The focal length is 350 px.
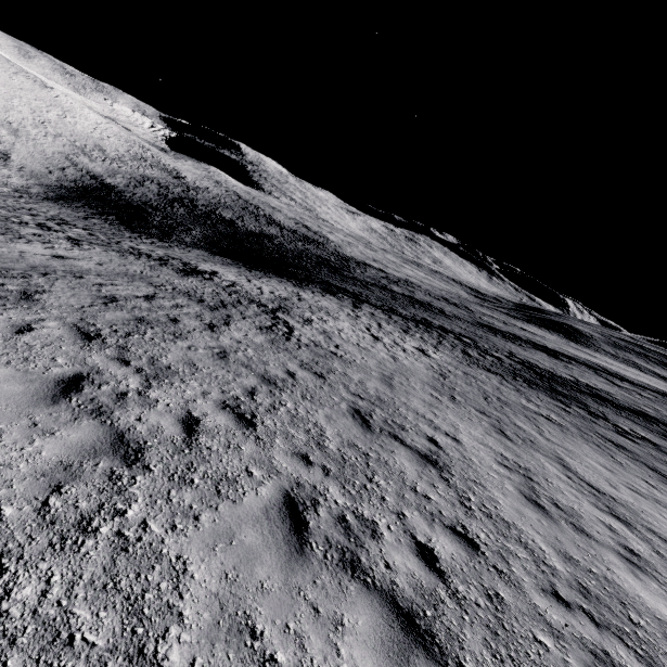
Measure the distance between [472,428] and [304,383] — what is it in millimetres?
5513

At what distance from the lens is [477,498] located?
6.78 meters

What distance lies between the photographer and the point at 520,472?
8784 mm

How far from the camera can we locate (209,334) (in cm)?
1056

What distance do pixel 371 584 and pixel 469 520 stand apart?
9.02 ft

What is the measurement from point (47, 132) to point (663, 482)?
342ft

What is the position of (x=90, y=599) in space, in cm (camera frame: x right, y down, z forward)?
(-201, 220, 285)

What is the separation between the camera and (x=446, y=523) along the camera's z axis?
563 centimetres

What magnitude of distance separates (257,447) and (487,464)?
5.91 m

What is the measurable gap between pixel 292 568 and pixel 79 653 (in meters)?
1.92

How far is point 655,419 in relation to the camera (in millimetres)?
21673

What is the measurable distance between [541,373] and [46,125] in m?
102

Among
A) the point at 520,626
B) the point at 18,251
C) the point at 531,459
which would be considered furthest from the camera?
the point at 18,251

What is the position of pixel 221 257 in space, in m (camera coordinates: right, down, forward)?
(-15.03, -10.15, 46.72)

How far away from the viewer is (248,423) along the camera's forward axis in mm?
6390

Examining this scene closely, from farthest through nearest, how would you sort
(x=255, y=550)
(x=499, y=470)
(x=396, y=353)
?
(x=396, y=353) → (x=499, y=470) → (x=255, y=550)

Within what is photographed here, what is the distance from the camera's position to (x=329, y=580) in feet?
12.6

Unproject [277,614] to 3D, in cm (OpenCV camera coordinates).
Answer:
(-54, 267, 328)

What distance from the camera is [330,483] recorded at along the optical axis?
18.1ft

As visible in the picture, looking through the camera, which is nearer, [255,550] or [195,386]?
[255,550]

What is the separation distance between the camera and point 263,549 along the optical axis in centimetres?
391

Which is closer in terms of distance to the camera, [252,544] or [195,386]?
[252,544]

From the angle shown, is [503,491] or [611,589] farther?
[503,491]
